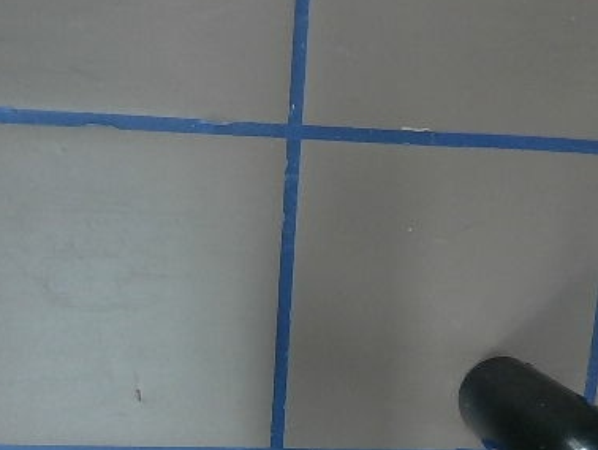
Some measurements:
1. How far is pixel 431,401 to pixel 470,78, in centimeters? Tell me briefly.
The segment joining pixel 431,401 and pixel 470,78 has a length of 23.9 cm.
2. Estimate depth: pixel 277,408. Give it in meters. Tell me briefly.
The estimated depth of pixel 277,408 from the camera is 0.540 m.
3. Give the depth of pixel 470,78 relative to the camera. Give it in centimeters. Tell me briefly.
Looking through the camera, pixel 470,78 is about 53.0 cm away.
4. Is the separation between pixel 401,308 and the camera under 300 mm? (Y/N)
N
